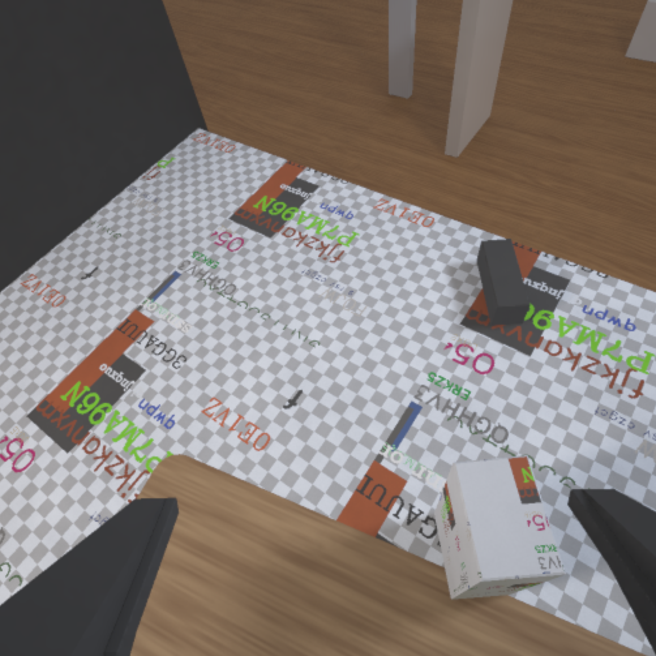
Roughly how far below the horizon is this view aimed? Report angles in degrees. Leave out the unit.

57

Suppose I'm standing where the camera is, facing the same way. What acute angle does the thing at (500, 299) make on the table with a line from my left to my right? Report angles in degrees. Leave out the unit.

90

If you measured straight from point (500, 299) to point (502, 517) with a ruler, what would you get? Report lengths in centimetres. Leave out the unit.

18.1

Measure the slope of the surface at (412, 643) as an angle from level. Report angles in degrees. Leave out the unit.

0

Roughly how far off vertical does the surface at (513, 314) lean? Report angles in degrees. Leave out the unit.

0

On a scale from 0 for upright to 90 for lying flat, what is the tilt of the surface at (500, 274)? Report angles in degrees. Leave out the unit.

90

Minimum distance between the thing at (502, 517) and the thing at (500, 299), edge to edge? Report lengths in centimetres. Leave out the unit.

13.1

